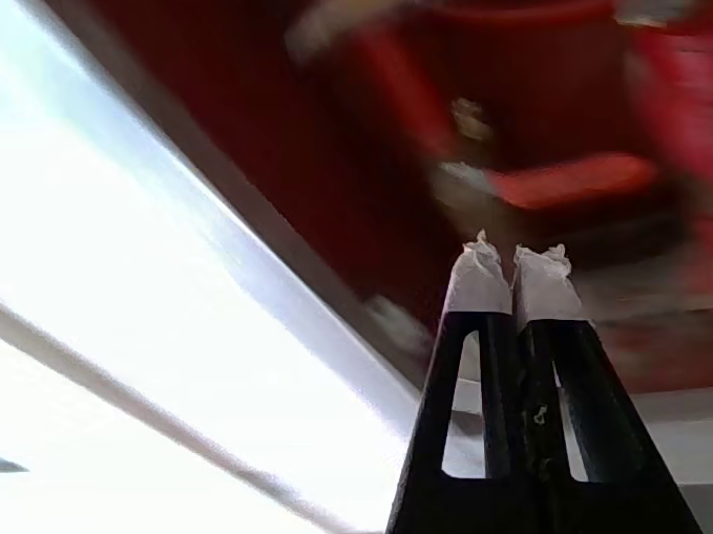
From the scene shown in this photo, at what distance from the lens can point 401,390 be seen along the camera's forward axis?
14.76 inches

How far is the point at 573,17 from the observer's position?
338 millimetres

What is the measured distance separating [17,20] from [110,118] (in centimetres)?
4.0

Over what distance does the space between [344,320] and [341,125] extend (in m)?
0.10

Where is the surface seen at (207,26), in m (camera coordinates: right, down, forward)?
(-0.060, -0.099, 0.300)

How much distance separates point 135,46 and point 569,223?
0.852 ft

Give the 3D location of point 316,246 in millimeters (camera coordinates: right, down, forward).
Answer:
(-17, -9, 330)

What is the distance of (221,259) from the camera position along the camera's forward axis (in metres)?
0.32

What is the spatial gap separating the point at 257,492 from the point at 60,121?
40.84 inches

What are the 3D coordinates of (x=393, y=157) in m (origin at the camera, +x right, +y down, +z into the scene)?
(0.021, -0.057, 0.364)

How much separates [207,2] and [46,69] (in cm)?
8.1

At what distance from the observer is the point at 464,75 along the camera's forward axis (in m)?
0.35

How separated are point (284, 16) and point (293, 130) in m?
0.06

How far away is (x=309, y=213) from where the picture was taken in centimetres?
32.9

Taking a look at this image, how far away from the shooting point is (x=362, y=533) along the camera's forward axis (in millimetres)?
1357

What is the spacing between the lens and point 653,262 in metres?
0.38

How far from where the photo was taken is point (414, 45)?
0.33 m

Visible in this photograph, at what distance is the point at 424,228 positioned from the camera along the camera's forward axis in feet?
1.30
